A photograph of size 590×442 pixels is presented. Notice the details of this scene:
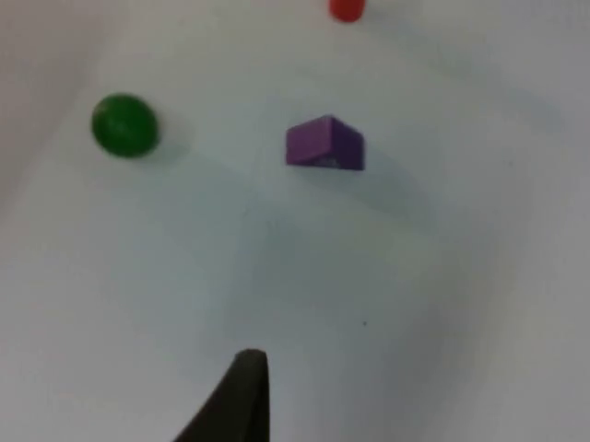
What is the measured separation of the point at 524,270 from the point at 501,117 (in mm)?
122

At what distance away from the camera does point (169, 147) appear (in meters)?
0.41

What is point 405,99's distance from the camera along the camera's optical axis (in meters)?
0.44

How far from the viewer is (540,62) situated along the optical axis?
1.504 ft

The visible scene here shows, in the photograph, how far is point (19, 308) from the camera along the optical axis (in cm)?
36.6

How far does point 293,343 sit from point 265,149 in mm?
142

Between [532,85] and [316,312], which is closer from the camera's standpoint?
[316,312]

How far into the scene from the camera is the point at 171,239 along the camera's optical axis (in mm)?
388

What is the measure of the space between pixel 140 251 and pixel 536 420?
0.950ft

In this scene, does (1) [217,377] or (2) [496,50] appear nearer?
(1) [217,377]

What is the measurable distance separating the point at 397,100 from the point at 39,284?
11.41 inches

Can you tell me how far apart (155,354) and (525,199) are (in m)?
0.29

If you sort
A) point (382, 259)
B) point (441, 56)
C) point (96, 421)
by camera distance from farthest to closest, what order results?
point (441, 56) → point (382, 259) → point (96, 421)

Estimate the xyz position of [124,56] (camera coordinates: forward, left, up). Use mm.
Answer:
(426, 127, 136)

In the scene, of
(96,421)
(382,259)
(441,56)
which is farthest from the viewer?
(441,56)

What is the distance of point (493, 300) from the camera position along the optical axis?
0.40 m

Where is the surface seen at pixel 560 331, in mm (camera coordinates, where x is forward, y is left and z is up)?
(397, -187, -67)

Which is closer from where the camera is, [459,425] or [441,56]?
[459,425]

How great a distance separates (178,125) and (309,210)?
0.12m

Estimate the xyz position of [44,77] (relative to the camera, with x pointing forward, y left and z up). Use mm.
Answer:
(414, 182, 117)

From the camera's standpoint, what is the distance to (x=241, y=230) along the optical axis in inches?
15.54

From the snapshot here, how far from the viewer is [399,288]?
15.51 inches

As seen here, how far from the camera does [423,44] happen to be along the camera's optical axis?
0.45 m
